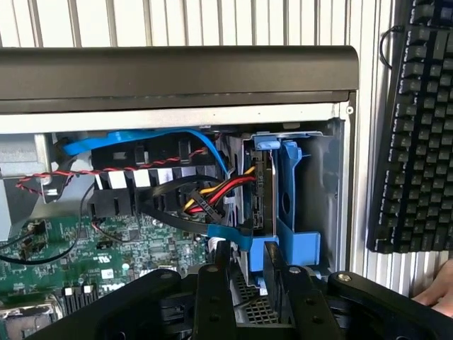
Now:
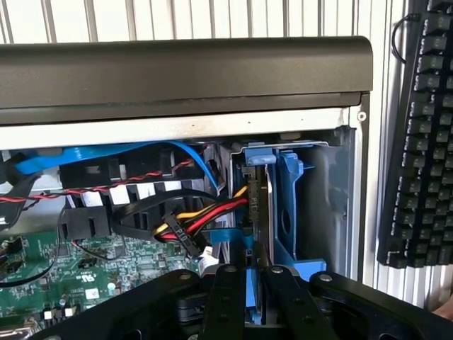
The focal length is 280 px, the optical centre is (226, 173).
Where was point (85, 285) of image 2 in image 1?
[101, 266]
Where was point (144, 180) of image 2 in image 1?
[165, 165]
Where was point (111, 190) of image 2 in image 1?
[135, 173]
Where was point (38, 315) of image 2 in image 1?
[59, 291]
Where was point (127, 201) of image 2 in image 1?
[148, 184]
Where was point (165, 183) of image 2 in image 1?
[182, 168]
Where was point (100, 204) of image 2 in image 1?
[125, 186]
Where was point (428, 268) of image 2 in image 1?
[413, 254]
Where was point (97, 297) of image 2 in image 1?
[111, 277]
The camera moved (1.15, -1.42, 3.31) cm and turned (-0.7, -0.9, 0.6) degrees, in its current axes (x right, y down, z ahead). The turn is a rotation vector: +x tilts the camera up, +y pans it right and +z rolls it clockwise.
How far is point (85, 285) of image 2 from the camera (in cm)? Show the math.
Same point in image 1: (101, 266)
Lens distortion: small
With the camera's turn undone = (101, 266) rotated by (0.7, 0.9, -0.6) degrees = (108, 263)
Disparity in x = 108 − 85 = 23 px
Pixels from centre = 108 − 226 = -118 px
Depth = (focal length × move right − pixels from centre × move ahead) ÷ disparity = (280 × 1.15 − (-118) × 3.31) ÷ 23 = (322 − (-390.58)) ÷ 23 = 712.58 ÷ 23 = 31.0 cm
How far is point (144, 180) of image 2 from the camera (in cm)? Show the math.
Same point in image 1: (165, 165)
Lens distortion: small
With the camera's turn undone = (165, 165) rotated by (0.7, 0.9, -0.6) degrees = (169, 162)
Disparity in x = 169 − 144 = 25 px
Pixels from centre = 169 − 226 = -57 px
Depth = (focal length × move right − pixels from centre × move ahead) ÷ disparity = (280 × 1.15 − (-57) × 3.31) ÷ 25 = (322 − (-188.67)) ÷ 25 = 510.67 ÷ 25 = 20.4 cm
